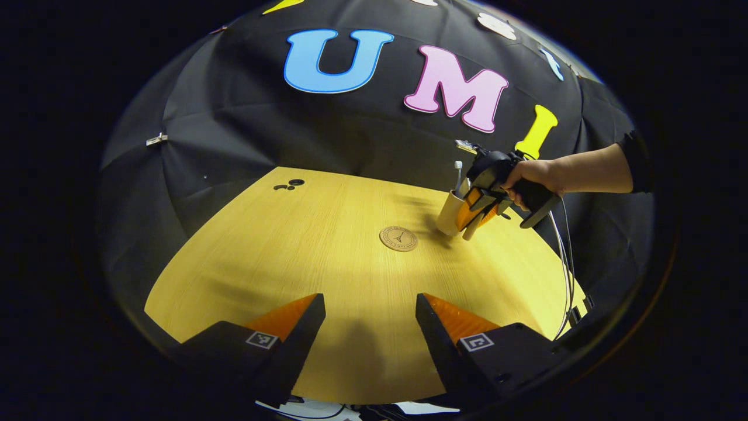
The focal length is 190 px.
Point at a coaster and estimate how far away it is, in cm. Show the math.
Position in the image: (399, 238)
Edge pixels: (381, 231), (416, 246)
Size in the image = √((416 - 381)² + (246 - 231)²) = 38 px
Actual size ≈ 8.8 cm
Distance from the camera = focal length · actual size / size in the image = 190 · 8.8 / 38 = 44.0 cm
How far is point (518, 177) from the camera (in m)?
0.233
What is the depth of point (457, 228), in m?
0.399
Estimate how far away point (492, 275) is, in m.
0.345
